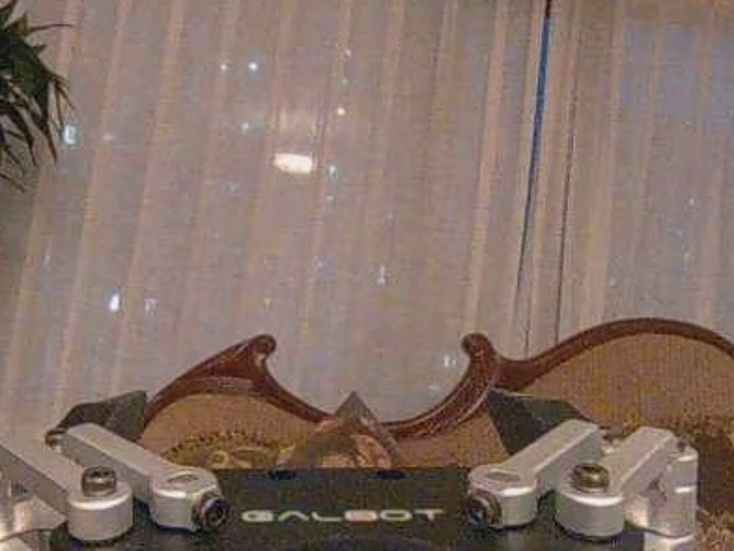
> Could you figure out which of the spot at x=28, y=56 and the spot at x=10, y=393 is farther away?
My answer is the spot at x=10, y=393.
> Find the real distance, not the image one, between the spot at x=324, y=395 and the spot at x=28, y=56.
The distance is about 4.8 ft.
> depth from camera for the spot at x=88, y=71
8.1 ft.
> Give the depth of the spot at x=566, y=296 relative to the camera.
About 9.0 ft.
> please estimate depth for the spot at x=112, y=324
It's roughly 8.1 ft from the lens.
